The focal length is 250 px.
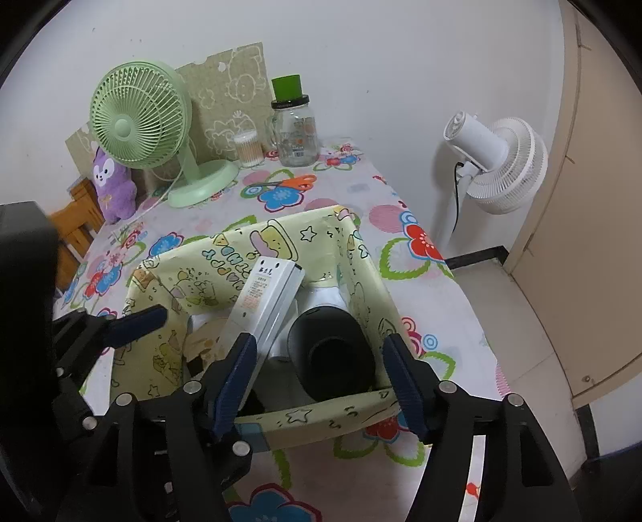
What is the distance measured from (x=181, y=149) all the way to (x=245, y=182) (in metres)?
0.16

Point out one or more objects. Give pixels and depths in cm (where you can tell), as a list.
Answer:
- white fan (502, 165): 42.9 cm
- yellow cartoon-print box (193, 265): 19.7 cm
- table (401, 225): 31.6 cm
- cotton-swab tub (249, 149): 47.0 cm
- green fan (141, 121): 25.0 cm
- purple plush (112, 185)

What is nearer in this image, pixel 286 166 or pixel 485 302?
pixel 286 166

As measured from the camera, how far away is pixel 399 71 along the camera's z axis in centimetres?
42.6

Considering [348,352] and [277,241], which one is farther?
[277,241]

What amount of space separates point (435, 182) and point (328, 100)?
16.97 inches

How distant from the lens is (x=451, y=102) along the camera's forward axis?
0.49 meters

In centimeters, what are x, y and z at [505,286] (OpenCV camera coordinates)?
(97.4, 6.1, 101.9)

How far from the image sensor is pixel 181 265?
0.20m

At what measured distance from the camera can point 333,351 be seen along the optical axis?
0.512 ft

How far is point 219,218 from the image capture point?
382mm

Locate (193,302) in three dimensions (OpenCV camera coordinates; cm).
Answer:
(-12.9, 2.8, 23.0)

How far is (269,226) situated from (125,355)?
155 millimetres

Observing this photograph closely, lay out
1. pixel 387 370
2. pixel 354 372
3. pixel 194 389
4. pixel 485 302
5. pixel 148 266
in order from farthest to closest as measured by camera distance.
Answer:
pixel 485 302, pixel 148 266, pixel 354 372, pixel 387 370, pixel 194 389

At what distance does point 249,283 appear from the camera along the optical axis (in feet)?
0.64

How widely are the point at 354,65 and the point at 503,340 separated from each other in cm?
117.2

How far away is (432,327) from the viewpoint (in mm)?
220

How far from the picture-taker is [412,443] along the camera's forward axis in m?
0.16
